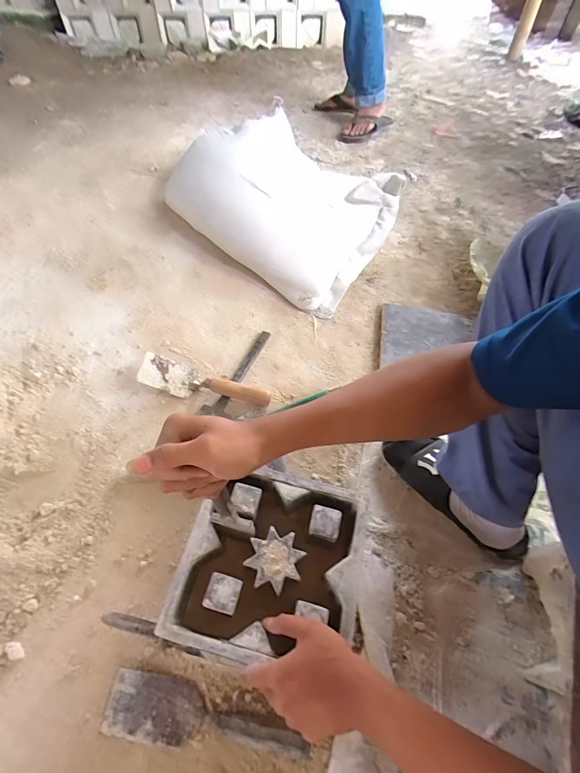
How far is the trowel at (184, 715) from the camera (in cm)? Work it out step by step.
Edge pixels: (104, 713), (308, 744)
Actual size: about 26.9 cm
Size in pixels = sqrt((308 - 104)^2 + (744 - 713)^2) = 206 px
Focal length: about 360 px
Distance from the camera = focal length * actual size / size in pixels = 360 * 26.9 / 206 = 47.0 cm
